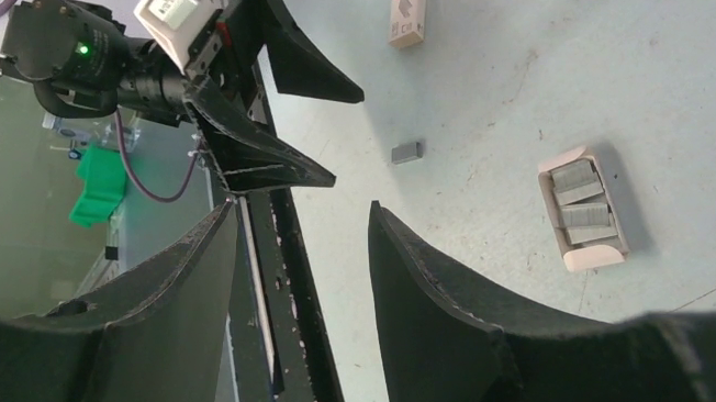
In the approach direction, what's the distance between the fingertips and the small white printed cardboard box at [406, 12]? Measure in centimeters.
27.0
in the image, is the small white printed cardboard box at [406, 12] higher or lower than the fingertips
higher
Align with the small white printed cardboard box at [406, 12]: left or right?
right
